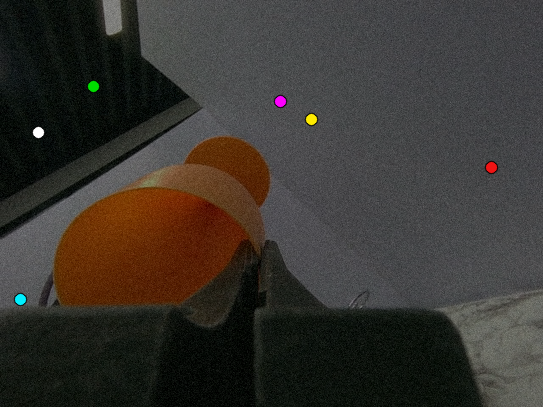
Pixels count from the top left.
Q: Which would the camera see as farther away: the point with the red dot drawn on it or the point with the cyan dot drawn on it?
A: point with the cyan dot drawn on it
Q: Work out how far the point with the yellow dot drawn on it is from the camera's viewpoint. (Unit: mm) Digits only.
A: 799
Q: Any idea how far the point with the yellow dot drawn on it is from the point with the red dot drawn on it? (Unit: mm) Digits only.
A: 392
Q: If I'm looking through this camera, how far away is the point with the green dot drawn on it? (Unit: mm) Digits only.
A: 2371
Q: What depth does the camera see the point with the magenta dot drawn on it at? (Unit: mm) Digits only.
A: 825
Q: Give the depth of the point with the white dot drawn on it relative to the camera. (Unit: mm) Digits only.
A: 2293
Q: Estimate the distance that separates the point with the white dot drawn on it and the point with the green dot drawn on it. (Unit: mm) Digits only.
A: 491
